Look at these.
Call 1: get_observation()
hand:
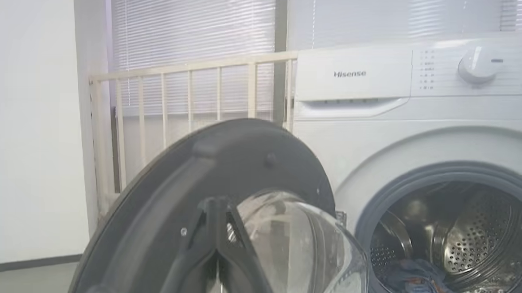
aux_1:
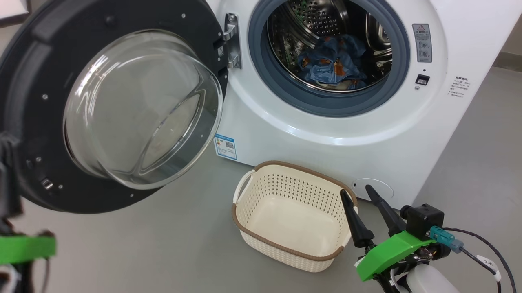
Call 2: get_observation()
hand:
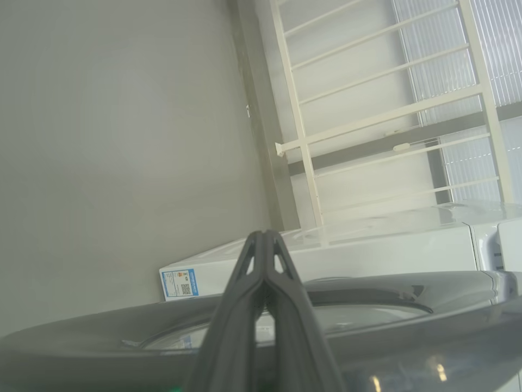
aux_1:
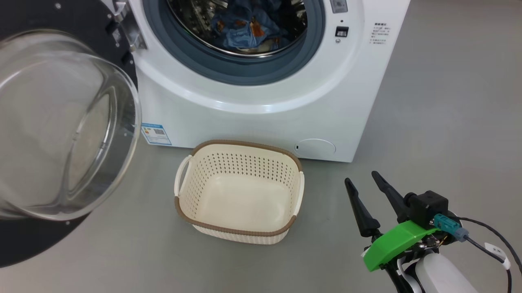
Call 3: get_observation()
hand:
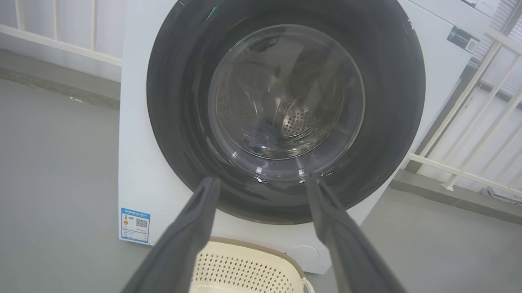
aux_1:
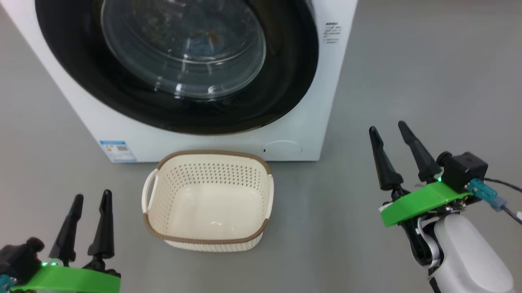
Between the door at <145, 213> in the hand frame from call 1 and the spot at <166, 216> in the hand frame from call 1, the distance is 1.8 centimetres.
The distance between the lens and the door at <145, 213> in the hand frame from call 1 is 20.0 centimetres.
